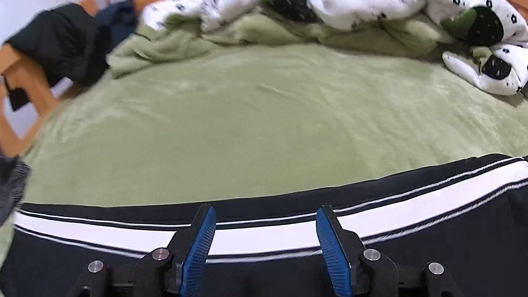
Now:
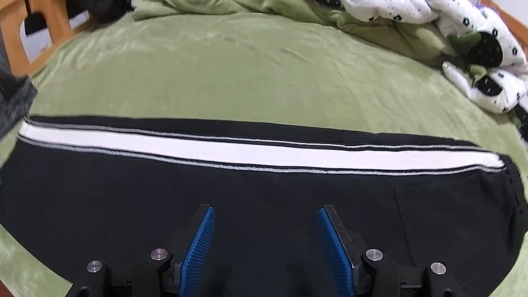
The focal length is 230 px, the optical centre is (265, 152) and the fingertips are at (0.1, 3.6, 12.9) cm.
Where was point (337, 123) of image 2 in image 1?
[326, 176]
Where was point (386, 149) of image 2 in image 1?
[393, 201]
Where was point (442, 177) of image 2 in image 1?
[466, 215]
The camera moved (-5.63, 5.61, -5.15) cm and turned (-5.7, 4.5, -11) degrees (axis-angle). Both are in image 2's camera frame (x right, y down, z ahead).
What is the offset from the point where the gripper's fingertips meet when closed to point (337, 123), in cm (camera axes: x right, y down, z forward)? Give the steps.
Match in image 1: (326, 176)
Lens distortion: small
Corrected for the turn = (326, 176) rotated by (5.7, -4.5, 11) degrees = (303, 162)
Shift in y = 162 - 123 = 39 px
Pixels from centre = 162 - 152 = 10 px
Depth = (focal length * move down - pixels from centre * move ahead) / shift = (230 * 5.61 - 10 * (-5.15)) / 39 = (1290.3 - (-51.5)) / 39 = 1341.8 / 39 = 34.4 cm
Right of the camera ≈ 11.1 cm
Down from the camera ≈ -4.4 cm
Offset = (right, down, depth) - fingertips = (11.1, -4.4, 34.4) - (0.1, 3.6, 12.9) = (11.0, -8.0, 21.5) cm
Would closing now pinch that exact spot? no
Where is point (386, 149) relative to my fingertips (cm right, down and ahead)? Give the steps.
Match in image 1: (393, 201)
Lens distortion: too large to triangulate
Depth by eye ≈ 27.4 cm
Right of the camera ≈ 16.0 cm
Down from the camera ≈ -0.4 cm
Offset = (right, down, depth) - fingertips = (16.0, -0.4, 27.4) - (0.1, 3.6, 12.9) = (15.9, -4.0, 14.5) cm
Would closing now pinch that exact spot? no
